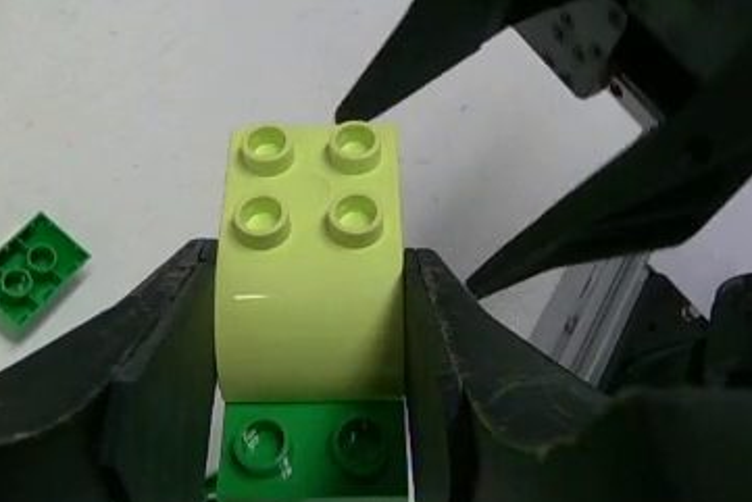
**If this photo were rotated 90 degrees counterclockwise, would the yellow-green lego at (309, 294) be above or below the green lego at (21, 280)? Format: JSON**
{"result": "above"}

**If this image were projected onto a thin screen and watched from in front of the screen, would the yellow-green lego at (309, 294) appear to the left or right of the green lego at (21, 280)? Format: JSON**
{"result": "right"}

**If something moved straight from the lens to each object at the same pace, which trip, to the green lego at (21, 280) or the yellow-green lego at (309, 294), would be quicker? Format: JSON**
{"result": "the yellow-green lego"}

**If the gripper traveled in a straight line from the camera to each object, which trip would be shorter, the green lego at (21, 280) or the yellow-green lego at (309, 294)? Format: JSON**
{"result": "the yellow-green lego"}

